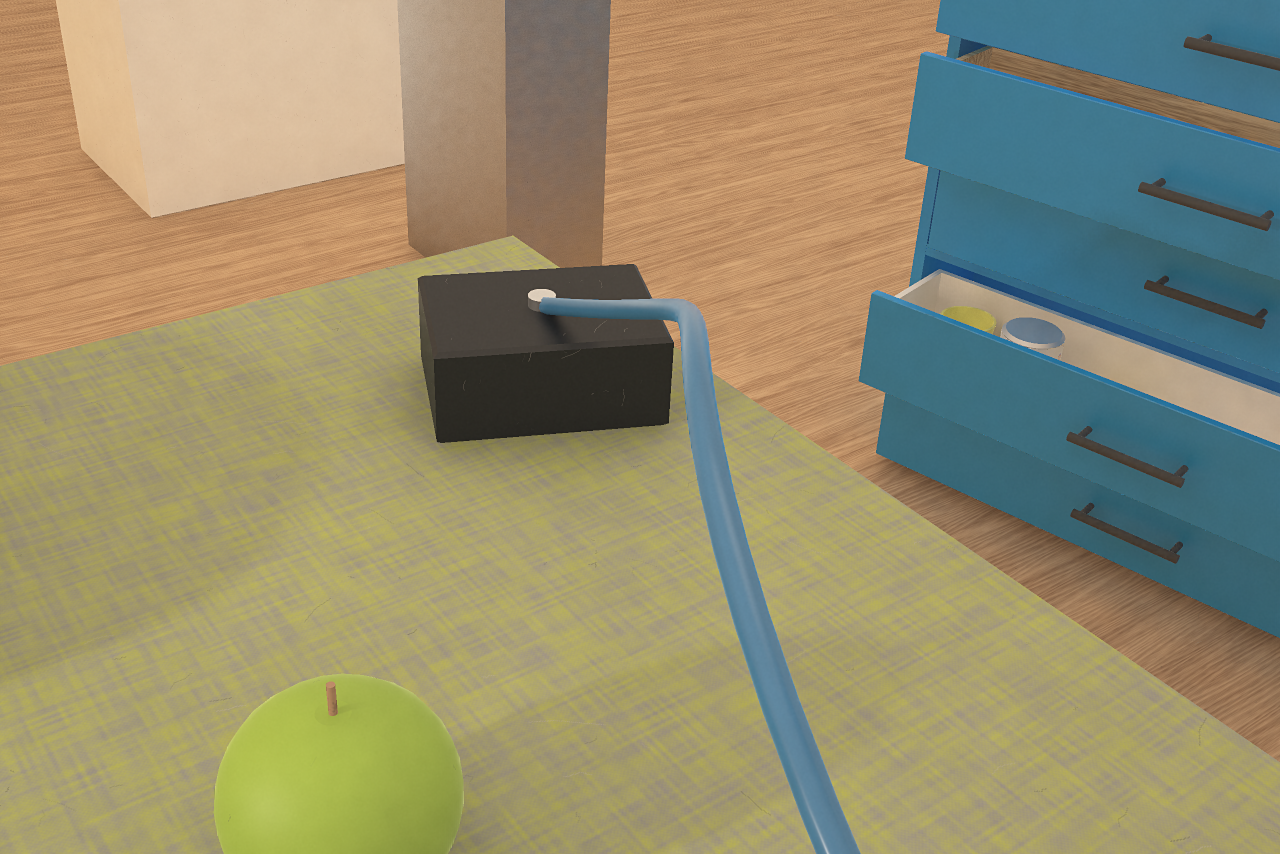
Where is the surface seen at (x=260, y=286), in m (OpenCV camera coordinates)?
(-0.608, -0.225, 2.285)

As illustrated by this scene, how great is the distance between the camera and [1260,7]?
53.75 inches

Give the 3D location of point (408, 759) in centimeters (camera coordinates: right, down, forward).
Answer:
(-6.2, 8.9, 38.1)

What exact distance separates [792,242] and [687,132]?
54.5cm

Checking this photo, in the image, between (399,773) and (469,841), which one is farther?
(469,841)

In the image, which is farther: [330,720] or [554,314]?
[554,314]

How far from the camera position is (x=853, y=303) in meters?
2.33

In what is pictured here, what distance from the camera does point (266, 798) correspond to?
372 mm

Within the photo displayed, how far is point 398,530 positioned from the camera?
22.05 inches

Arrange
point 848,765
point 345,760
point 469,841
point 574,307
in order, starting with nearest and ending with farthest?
point 345,760 < point 469,841 < point 848,765 < point 574,307

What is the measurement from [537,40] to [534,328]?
4.906 ft

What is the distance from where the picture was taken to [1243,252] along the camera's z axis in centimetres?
144.0

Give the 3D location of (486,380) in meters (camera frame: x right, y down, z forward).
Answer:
(-0.065, -0.020, 0.600)

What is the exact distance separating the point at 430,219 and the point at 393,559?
184.9 cm

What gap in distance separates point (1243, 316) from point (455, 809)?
1350mm

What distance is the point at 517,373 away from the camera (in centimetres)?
60.1

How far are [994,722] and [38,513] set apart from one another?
370mm

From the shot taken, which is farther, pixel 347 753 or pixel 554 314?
pixel 554 314

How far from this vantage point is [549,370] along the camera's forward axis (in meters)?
0.60

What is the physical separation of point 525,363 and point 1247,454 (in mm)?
1121

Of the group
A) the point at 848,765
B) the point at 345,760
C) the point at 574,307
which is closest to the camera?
the point at 345,760

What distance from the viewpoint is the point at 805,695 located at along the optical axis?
491mm

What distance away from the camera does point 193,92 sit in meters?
2.42
